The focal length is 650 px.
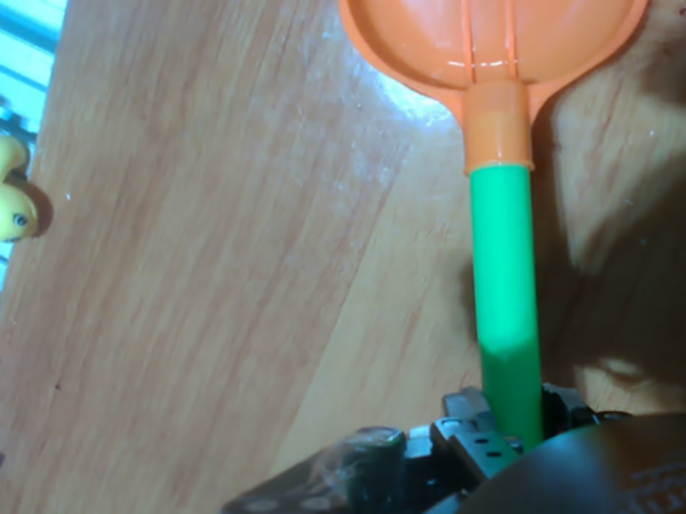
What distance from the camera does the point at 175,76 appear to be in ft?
0.968

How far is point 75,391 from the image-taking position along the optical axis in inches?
13.95

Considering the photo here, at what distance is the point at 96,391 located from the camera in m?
0.351

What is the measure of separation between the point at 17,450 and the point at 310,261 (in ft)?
0.684

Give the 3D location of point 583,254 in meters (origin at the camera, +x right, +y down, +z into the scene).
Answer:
(0.102, -0.001, 0.267)

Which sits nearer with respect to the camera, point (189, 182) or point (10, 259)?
point (189, 182)

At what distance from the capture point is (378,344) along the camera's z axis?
11.91 inches

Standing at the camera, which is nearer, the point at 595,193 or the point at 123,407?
the point at 595,193

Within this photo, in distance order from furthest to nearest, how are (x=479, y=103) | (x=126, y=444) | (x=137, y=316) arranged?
(x=126, y=444) → (x=137, y=316) → (x=479, y=103)

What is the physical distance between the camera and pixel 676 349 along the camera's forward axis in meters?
0.266

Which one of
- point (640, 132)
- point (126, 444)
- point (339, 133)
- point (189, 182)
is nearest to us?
point (640, 132)

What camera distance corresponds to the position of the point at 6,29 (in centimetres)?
31.2

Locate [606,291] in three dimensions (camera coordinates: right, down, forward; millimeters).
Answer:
(112, 15, 268)

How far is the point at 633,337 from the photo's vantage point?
270 mm

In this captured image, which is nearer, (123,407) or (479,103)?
(479,103)

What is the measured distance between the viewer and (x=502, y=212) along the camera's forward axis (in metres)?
0.181

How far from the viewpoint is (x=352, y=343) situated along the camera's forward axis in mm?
306

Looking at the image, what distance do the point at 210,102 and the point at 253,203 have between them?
0.048 m

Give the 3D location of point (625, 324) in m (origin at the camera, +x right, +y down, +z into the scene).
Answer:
(0.121, 0.029, 0.269)

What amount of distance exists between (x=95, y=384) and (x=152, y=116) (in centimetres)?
14.5

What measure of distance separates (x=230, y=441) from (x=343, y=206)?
0.457 ft

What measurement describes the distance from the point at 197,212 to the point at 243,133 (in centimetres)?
4.4

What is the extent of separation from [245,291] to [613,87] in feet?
0.610
